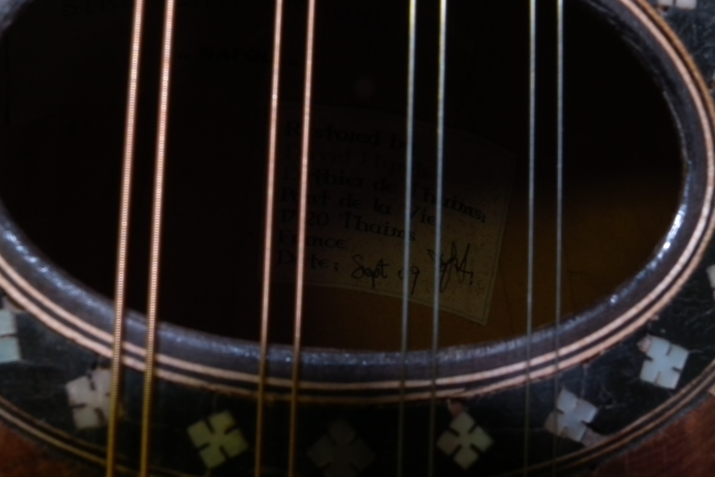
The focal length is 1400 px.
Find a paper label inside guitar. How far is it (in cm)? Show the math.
Location: (378, 208)
Opposite edges: (279, 169), (498, 247)
Apparent size = sqrt((498 - 279)^2 + (247 - 169)^2) = 232 px
Actual size: about 2.6 cm
Distance from the camera = focal length * actual size / apparent size = 1400 * 2.6 / 232 = 15.7 cm
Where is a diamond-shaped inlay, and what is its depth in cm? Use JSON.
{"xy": [90, 398], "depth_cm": 11.4}
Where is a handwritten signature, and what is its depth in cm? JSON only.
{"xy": [454, 267], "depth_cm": 15.7}
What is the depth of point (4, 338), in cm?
11.4
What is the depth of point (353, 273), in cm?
15.8
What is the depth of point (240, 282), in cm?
16.1
